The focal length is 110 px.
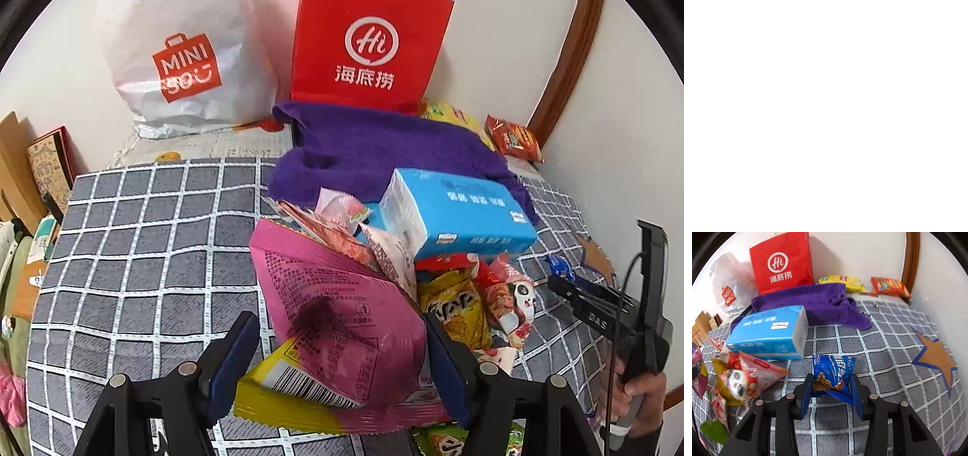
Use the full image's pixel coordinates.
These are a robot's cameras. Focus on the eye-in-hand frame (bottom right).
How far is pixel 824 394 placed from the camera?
0.106 m

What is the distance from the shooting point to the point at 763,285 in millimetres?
306

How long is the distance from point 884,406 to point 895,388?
81 millimetres

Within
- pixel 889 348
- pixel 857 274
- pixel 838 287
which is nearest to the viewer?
pixel 889 348

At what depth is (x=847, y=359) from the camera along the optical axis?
0.123 m

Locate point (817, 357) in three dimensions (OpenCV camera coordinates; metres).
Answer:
(-0.017, 0.010, 0.121)

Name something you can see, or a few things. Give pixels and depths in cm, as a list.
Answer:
- blue chocolate-chip cookie packet (831, 371): 11.0 cm
- blue tissue pack (769, 333): 12.8 cm
- purple towel (816, 302): 28.1 cm
- panda packet (743, 380): 8.9 cm

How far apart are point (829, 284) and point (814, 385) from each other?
34.2 centimetres

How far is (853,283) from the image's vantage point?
1.128 feet

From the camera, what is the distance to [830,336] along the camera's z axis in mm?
198

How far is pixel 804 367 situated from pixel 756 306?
32.8cm

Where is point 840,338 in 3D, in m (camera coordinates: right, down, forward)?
(0.014, -0.021, 0.194)

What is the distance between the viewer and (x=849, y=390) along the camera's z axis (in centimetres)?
10.3

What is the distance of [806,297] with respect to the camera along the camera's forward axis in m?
0.313

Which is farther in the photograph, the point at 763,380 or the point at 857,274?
the point at 857,274

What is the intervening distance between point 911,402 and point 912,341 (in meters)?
0.137

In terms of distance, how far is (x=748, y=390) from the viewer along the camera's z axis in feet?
0.298

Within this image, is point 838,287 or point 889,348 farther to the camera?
point 838,287
